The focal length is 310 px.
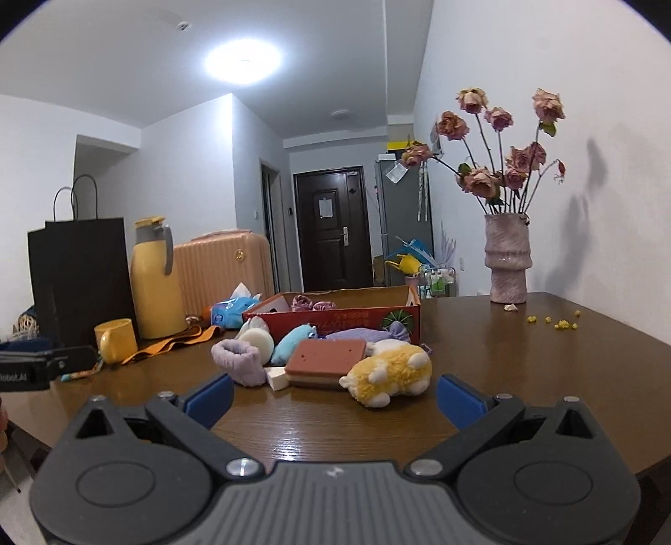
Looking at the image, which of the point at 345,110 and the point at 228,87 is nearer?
the point at 228,87

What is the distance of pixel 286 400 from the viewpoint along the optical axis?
0.37 m

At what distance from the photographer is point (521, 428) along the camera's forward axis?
7.4 cm

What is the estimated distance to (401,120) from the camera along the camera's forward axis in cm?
342.7

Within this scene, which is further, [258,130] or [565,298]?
[258,130]

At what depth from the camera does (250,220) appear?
3.26m

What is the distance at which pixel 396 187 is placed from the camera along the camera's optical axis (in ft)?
10.10

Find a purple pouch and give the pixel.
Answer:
(360, 335)

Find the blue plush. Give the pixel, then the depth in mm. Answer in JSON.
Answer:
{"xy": [293, 341], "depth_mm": 472}

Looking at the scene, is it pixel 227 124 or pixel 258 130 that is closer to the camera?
pixel 227 124

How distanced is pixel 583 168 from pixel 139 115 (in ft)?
12.84

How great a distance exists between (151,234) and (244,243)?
0.829ft

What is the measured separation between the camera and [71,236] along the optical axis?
1.575 ft

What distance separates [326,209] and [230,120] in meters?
2.40

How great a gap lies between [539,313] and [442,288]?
160.1 centimetres

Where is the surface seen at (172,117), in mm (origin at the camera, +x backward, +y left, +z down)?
(-2773, 1903, -2158)

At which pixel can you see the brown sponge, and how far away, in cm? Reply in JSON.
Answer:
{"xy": [325, 360], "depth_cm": 39.9}

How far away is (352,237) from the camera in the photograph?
492.7 centimetres

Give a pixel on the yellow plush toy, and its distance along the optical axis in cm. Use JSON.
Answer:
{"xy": [387, 372], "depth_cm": 33.1}

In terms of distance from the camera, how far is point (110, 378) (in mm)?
446

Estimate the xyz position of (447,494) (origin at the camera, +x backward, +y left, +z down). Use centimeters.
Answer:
(-4.7, -2.0, 3.5)
